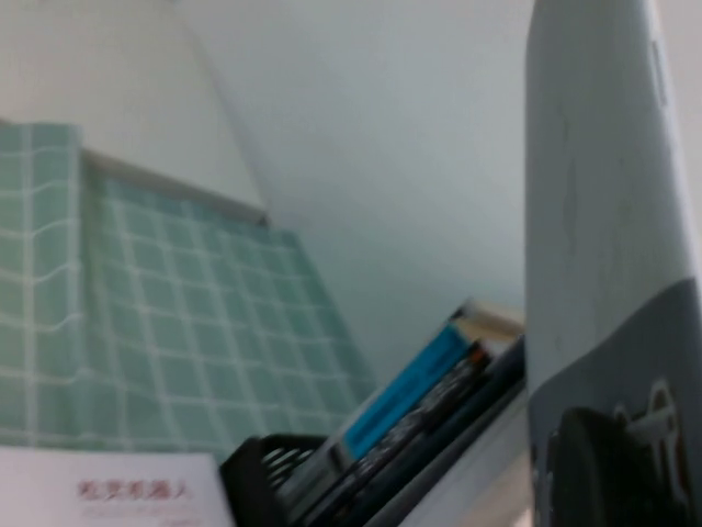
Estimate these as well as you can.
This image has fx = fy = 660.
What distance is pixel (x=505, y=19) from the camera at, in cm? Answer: 61.7 cm.
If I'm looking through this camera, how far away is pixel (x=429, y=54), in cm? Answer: 67.4 cm.
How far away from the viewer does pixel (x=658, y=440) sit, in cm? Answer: 10.2 cm.
